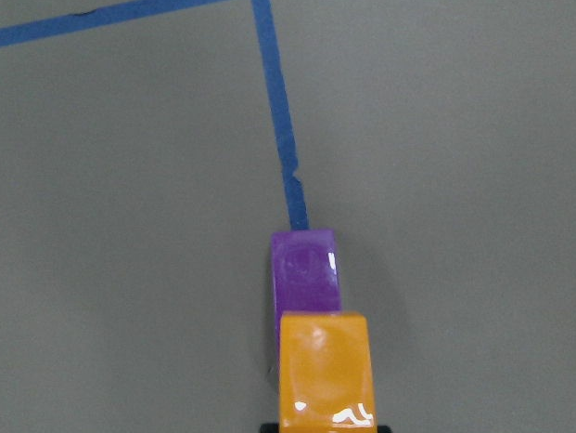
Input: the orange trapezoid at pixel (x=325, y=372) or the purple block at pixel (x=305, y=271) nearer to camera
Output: The orange trapezoid
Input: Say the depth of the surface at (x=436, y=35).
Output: 8.9 inches
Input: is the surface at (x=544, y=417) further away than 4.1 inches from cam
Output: Yep
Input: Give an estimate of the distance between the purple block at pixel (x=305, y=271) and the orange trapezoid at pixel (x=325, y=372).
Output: 2.4 inches
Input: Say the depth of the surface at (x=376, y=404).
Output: 8.9 inches
